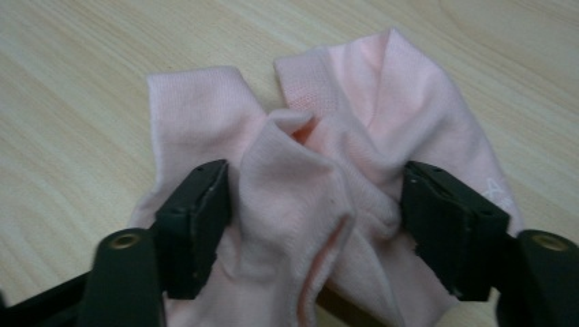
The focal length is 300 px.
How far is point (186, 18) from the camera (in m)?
0.145
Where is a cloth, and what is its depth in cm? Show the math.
Pixel: (377, 115)
Endpoints: (294, 56), (338, 291)
Size in pixels = √((338 − 294)² + (291 − 56)²) = 239 px
True size ≈ 8.2 cm
Depth = focal length × true size / size in pixels = 300 × 8.2 / 239 = 10.3 cm
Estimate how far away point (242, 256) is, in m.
0.096
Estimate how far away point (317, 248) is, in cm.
8.4
